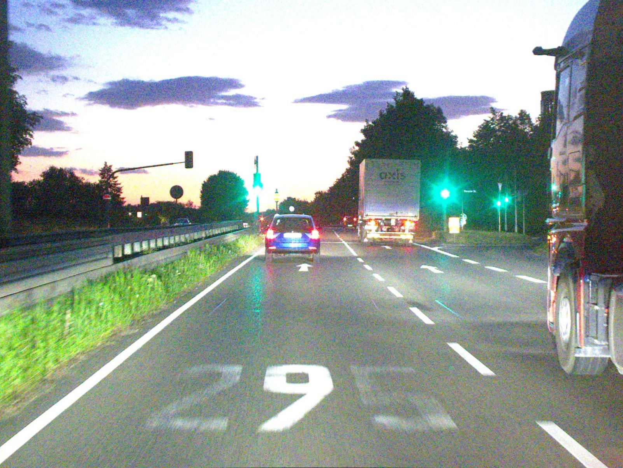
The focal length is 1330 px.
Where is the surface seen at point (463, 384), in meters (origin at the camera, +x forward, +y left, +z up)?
(12.12, -1.38, -1.35)

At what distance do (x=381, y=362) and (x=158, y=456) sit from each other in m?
5.79

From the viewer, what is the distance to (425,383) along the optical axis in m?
12.1

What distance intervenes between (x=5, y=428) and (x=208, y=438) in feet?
5.00

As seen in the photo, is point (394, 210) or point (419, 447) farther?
point (394, 210)

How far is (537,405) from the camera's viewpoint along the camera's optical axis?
10.8 metres

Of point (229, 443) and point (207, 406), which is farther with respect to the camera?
point (207, 406)

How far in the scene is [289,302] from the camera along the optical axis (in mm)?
22933

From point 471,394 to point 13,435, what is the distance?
4.13m

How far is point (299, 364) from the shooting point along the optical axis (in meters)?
13.6

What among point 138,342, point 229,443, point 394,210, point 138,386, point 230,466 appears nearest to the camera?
point 230,466

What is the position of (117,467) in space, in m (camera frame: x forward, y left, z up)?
(8.01, 1.16, -1.39)

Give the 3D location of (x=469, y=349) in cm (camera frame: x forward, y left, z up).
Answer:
(1518, -179, -130)

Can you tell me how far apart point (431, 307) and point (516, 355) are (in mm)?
7268

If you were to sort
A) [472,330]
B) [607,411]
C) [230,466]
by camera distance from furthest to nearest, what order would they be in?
1. [472,330]
2. [607,411]
3. [230,466]

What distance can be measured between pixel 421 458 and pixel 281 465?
0.96 metres

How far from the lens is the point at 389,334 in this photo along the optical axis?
1705 centimetres

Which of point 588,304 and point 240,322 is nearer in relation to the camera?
point 588,304

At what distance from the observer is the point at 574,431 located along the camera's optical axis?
9.48 meters

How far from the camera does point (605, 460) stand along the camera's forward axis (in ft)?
27.6

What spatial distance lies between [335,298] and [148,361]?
10605mm

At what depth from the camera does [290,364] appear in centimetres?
1358

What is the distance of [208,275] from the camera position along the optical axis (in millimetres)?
28376
